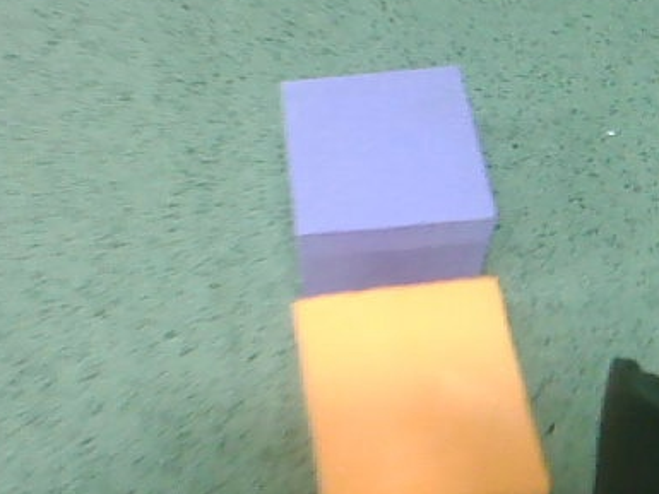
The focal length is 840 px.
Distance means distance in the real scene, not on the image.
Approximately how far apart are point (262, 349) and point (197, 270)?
4.1 cm

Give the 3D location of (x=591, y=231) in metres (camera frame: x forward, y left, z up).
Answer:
(0.319, -0.097, 0.006)

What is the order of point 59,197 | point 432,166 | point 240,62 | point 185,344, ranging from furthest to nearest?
point 240,62 → point 59,197 → point 185,344 → point 432,166

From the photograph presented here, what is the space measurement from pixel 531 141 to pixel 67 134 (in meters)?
0.190

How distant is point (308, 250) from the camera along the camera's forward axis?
0.260m

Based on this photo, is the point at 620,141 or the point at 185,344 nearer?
the point at 185,344

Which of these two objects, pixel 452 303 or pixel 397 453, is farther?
pixel 452 303

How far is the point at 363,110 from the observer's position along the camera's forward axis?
10.78 inches

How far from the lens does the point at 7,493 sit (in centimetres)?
27.2

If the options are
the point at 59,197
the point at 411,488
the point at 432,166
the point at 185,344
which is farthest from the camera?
the point at 59,197

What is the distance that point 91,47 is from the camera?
0.369 meters

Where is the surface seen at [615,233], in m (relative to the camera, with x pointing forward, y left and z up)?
(0.319, -0.106, 0.005)

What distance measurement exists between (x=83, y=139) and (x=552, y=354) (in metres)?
0.202

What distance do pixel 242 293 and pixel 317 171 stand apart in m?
0.067

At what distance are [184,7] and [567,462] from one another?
0.823ft

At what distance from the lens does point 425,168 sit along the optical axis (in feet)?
0.860

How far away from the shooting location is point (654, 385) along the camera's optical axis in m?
0.099

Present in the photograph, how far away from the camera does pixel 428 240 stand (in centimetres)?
26.1

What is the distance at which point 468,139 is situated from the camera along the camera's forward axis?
10.52 inches

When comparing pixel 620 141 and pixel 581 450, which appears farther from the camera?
pixel 620 141

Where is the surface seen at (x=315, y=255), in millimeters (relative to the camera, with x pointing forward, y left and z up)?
(264, 4, -3)

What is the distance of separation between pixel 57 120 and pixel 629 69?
240mm

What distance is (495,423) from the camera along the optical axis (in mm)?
222
